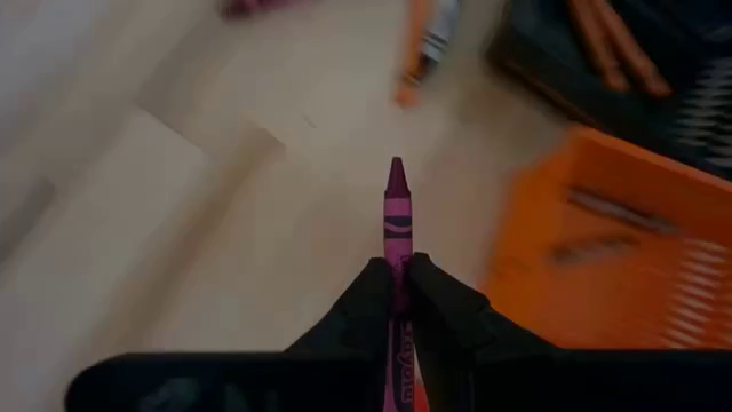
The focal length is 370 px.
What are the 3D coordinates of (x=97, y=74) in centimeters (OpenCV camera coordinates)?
(-12.6, -6.3, 17.0)

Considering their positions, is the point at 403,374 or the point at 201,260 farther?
the point at 201,260

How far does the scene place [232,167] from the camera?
0.183 m

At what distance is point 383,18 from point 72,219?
0.594 feet

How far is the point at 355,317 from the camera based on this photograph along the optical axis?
6.7 cm

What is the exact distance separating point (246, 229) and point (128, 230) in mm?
54

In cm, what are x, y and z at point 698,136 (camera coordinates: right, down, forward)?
(18.7, -4.1, 20.8)

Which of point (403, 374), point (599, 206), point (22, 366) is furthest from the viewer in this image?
point (599, 206)

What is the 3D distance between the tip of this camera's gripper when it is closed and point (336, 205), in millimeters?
90

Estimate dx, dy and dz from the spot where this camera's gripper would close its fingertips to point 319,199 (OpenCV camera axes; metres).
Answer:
(-0.035, -0.024, 0.082)

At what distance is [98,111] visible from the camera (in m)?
0.171

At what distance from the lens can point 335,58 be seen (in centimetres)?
19.1

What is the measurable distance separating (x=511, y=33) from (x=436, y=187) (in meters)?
0.083

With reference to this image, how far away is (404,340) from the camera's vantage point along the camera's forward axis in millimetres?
93

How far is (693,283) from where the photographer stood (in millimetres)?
227

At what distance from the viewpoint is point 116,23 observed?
171 millimetres

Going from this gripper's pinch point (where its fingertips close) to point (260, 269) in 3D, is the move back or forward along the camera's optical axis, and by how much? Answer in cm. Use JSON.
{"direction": "forward", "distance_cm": 7.7}

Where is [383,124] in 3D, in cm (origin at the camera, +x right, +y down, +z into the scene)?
(0.8, -4.5, 19.7)

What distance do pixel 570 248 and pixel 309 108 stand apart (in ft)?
0.552

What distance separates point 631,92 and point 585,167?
81 millimetres

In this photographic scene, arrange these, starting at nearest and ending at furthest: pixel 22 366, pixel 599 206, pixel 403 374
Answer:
pixel 403 374 < pixel 22 366 < pixel 599 206

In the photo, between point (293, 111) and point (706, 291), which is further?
point (706, 291)

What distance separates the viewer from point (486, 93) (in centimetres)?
20.7

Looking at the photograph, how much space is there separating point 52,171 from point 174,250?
64mm

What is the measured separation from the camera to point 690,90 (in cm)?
22.4

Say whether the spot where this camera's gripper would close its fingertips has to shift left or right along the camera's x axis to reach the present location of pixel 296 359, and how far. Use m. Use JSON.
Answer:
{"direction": "left", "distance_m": 0.017}
